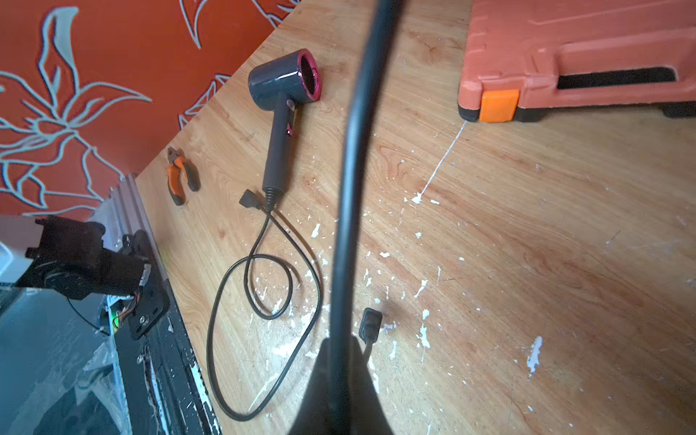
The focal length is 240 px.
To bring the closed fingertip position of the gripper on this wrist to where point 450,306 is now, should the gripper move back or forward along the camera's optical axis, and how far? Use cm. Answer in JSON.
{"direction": "forward", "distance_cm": 15.0}

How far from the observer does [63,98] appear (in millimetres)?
480

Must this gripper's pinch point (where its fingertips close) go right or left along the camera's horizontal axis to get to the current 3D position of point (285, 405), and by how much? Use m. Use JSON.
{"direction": "left", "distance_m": 0.061}

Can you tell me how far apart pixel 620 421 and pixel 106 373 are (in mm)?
611

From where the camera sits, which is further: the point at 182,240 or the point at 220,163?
the point at 220,163

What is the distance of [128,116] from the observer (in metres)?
0.56

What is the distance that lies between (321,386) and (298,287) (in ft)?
0.84

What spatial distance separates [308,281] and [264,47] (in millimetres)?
565

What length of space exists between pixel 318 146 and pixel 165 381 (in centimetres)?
38.8

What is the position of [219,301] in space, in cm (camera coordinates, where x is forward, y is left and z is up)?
(35.5, 17.6, -12.1)

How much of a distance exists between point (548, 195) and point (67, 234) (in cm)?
58.3

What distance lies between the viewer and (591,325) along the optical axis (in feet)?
0.67

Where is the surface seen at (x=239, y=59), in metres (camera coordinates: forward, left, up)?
(0.644, 0.266, 0.375)

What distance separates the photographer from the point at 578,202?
0.24m

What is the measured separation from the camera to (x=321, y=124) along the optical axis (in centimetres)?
41.9

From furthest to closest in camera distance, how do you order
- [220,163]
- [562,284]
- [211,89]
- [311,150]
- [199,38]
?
[211,89] > [199,38] > [220,163] > [311,150] > [562,284]

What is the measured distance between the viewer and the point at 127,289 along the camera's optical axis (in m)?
0.40

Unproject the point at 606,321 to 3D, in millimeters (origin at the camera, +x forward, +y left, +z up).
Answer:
(201, -220, -84)

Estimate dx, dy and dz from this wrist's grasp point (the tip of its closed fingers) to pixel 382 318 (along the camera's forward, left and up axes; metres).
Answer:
(0.170, -0.045, -0.058)

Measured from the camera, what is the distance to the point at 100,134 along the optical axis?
542 mm

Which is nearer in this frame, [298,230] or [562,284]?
[562,284]

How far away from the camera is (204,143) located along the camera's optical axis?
53.7cm

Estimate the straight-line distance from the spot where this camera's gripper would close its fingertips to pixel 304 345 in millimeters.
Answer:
218

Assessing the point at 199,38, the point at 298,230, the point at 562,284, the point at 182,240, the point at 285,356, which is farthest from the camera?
the point at 199,38

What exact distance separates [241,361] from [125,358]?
22.5 cm

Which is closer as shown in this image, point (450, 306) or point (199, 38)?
point (450, 306)

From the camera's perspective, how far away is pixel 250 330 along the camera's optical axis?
0.32 metres
